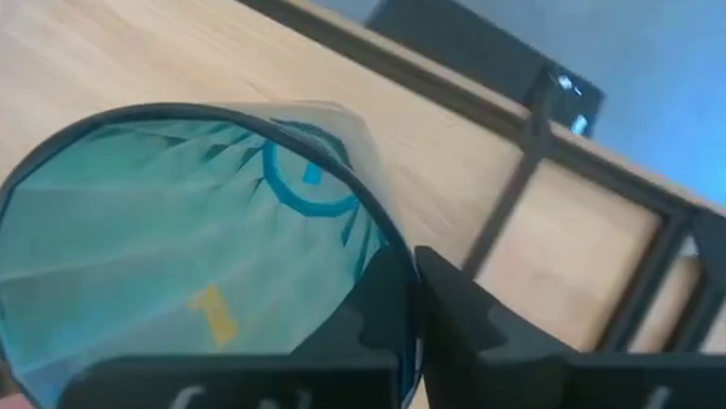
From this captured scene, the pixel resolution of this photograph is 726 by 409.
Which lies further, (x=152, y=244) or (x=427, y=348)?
(x=152, y=244)

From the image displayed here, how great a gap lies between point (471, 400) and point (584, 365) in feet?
0.103

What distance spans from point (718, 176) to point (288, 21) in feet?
4.533

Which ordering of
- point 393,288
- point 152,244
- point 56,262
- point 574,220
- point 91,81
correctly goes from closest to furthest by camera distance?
point 393,288, point 56,262, point 152,244, point 91,81, point 574,220

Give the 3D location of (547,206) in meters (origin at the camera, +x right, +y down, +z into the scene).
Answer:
(0.187, 0.002, 0.427)

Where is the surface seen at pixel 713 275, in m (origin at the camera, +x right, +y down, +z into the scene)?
(0.321, 0.065, 0.379)

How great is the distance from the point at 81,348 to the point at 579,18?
1477 mm

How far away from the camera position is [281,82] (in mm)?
303

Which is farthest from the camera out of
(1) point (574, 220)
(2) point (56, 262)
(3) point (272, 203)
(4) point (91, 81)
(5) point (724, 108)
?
(5) point (724, 108)

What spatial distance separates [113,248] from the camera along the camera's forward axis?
0.427 ft

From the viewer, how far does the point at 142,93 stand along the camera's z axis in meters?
0.313

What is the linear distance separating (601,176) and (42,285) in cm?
43.8

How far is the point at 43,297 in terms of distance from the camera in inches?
4.54

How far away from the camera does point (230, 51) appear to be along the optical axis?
308mm

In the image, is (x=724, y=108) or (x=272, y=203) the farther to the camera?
(x=724, y=108)

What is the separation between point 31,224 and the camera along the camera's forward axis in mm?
112

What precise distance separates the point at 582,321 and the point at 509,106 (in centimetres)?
22.6

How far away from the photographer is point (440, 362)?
0.259 feet

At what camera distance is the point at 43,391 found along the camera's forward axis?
0.109 metres

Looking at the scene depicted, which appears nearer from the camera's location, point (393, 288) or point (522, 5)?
point (393, 288)

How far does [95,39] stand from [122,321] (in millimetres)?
281

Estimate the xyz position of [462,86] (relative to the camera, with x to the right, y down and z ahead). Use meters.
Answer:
(0.096, -0.114, 0.408)

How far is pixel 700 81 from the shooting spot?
3.952ft
